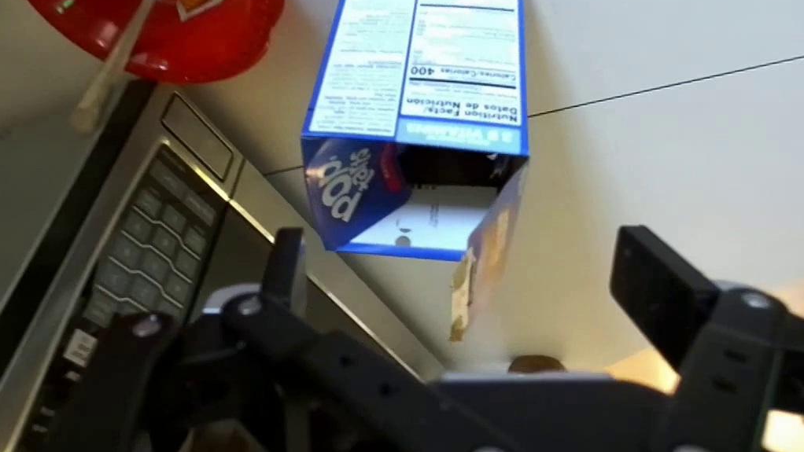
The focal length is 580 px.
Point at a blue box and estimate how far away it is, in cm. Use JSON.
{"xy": [415, 133], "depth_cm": 24.0}
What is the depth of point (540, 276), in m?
0.540
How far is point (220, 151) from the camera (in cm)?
42.0
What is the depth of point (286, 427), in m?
0.100
